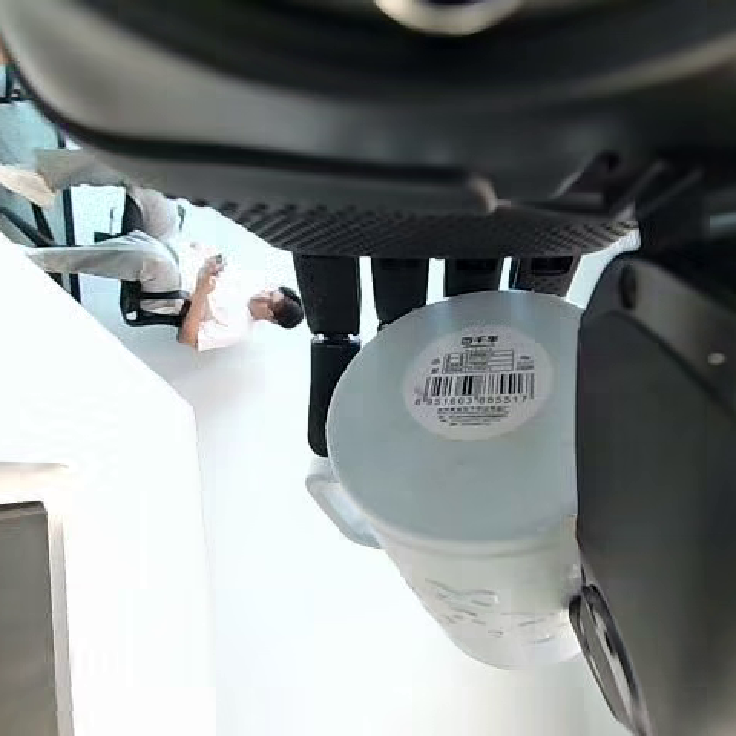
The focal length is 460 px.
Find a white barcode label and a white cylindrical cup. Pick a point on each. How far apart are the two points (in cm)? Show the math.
White barcode label: pixel (479, 382), depth ≈ 9.1 cm
White cylindrical cup: pixel (451, 420), depth ≈ 8.6 cm
Offset in the image plane ≈ 0.9 cm
Depth offset = 9.1 − 8.6 = 0.5 cm
Total distance = √(offset in the image plane² + depth offset²) = √(0.9² + 0.5²) = 1.0 cm
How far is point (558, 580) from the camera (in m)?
0.085
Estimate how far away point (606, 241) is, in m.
0.080
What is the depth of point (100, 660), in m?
0.382
